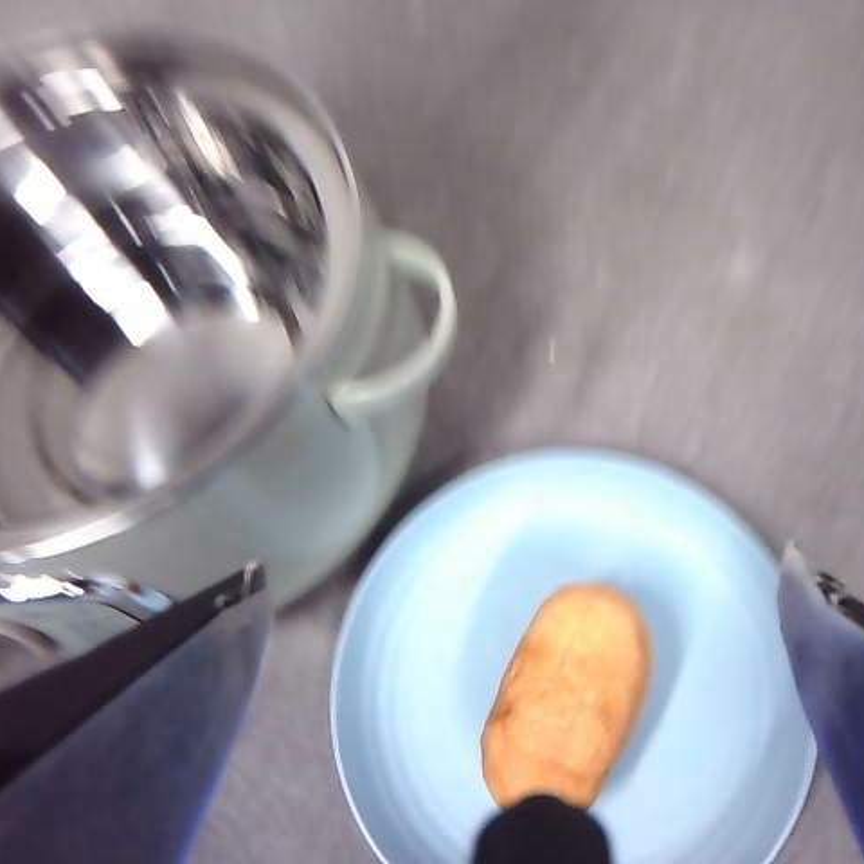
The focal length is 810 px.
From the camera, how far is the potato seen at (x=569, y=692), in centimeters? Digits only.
29.9
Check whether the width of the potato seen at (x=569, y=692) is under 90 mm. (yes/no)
Yes
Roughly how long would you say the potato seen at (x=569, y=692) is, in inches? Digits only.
3.2
